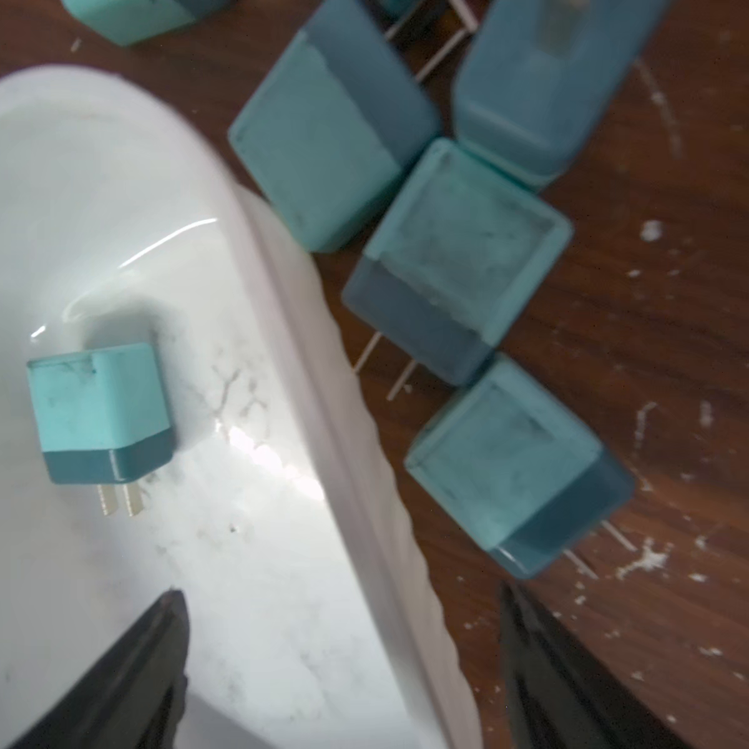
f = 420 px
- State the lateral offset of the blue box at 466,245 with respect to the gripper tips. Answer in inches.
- Right 1.4 in.
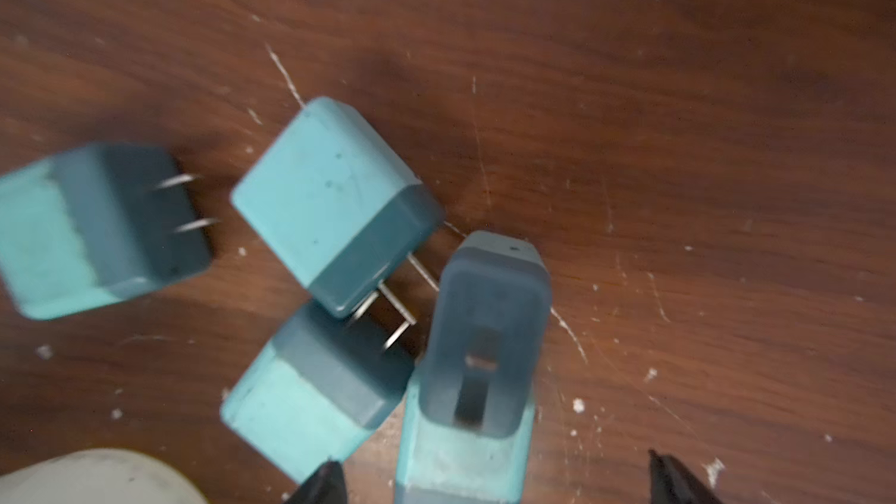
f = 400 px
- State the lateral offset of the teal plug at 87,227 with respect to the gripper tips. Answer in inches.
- Left 4.0 in.
